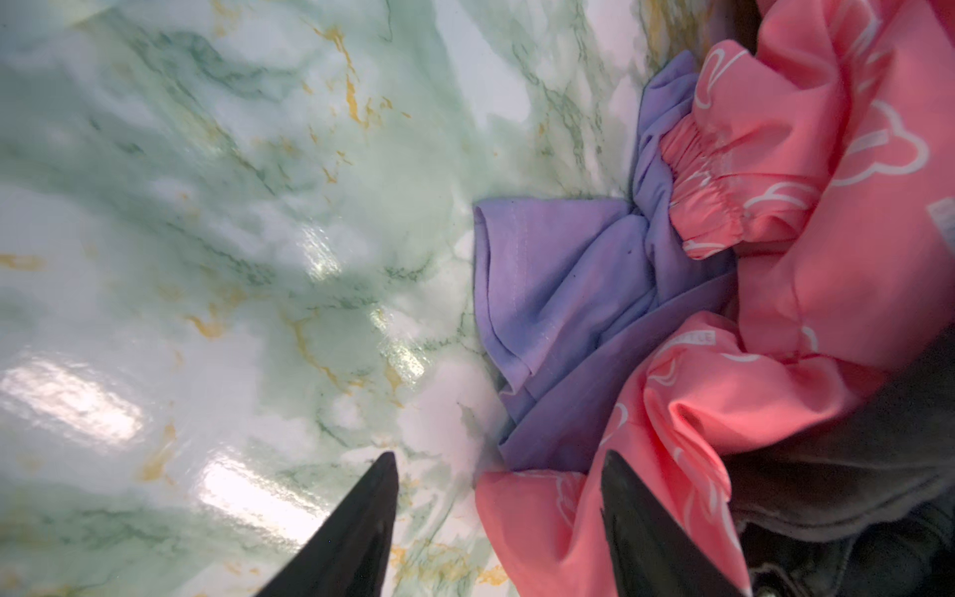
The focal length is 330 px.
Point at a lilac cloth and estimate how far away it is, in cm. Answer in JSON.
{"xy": [585, 272], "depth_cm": 17.3}
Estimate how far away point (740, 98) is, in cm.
14.3
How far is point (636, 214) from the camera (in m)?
0.20
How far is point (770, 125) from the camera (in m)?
0.13
